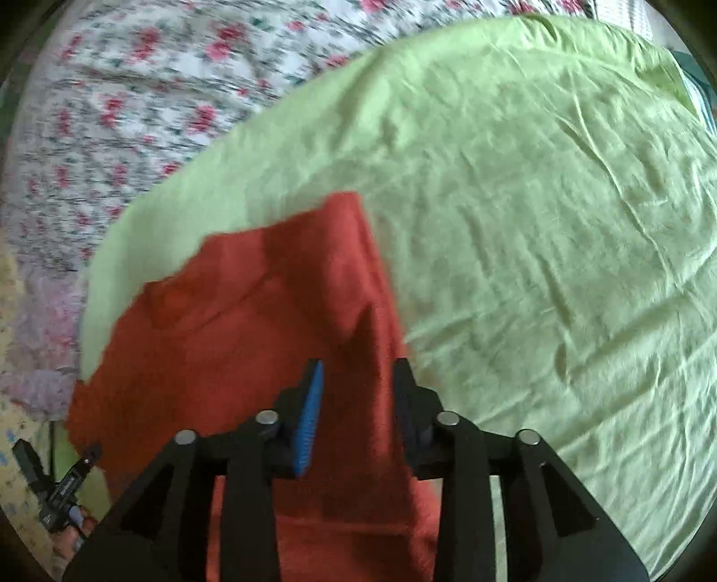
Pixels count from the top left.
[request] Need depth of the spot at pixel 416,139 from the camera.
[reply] 0.195 m
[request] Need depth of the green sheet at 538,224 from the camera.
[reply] 0.135 m
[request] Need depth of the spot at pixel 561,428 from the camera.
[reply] 0.097 m
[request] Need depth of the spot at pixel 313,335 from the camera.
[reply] 0.169 m
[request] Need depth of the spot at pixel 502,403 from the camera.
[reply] 0.117 m
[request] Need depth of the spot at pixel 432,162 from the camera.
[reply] 0.179 m
